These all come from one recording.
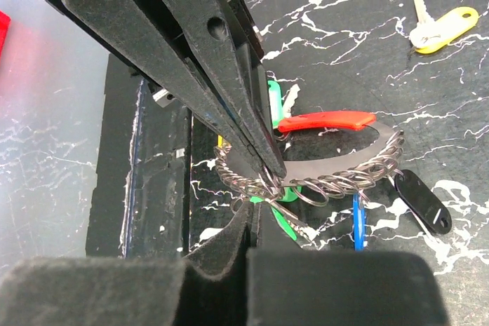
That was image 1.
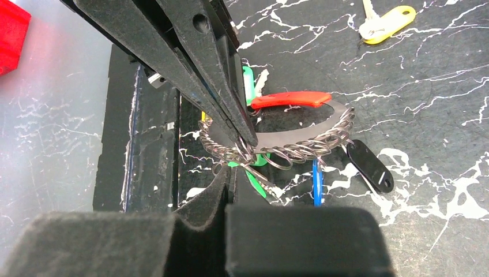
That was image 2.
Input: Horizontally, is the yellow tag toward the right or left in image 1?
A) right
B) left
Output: A)
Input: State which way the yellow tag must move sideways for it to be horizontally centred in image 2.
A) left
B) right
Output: A)
